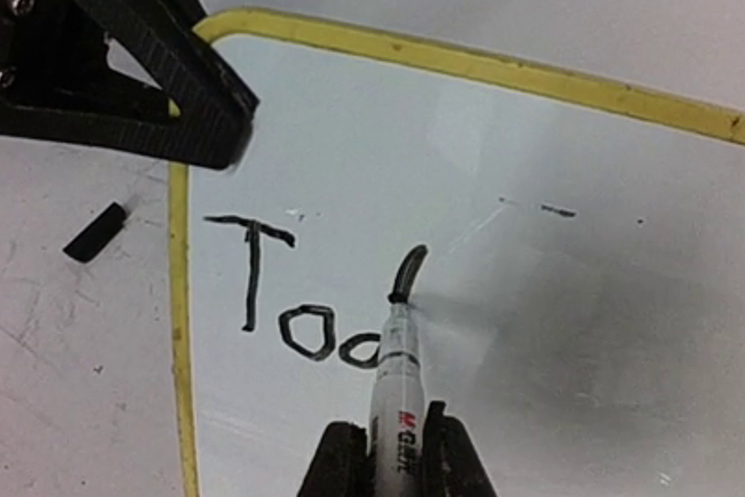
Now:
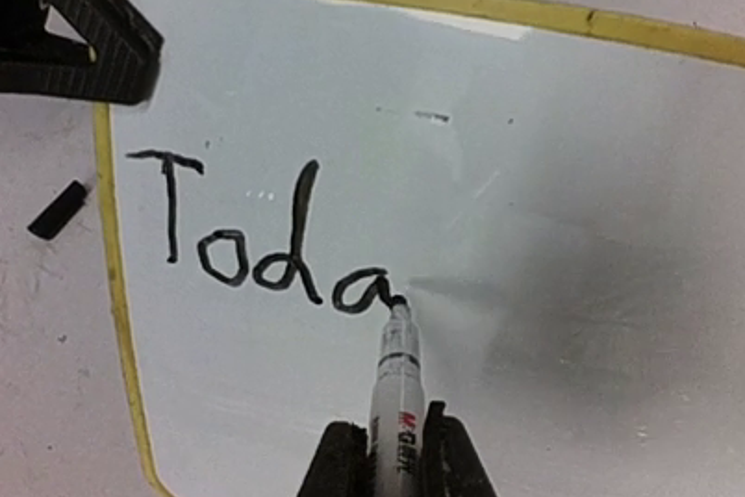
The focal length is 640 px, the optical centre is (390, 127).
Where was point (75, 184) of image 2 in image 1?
[114, 206]
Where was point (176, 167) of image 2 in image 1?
[263, 237]
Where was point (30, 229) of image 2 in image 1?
[66, 250]
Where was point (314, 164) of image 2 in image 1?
[421, 249]
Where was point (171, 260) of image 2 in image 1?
[247, 328]
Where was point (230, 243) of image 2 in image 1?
[317, 319]
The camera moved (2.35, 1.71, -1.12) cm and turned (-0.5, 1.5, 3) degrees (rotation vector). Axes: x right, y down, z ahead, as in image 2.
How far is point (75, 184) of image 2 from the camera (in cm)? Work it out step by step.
In image 1: (114, 206)
Lens distortion: too large to triangulate
Depth ≈ 35.9 cm
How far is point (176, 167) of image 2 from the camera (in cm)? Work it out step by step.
In image 1: (263, 237)
Lens distortion: too large to triangulate
Depth ≈ 16.5 cm
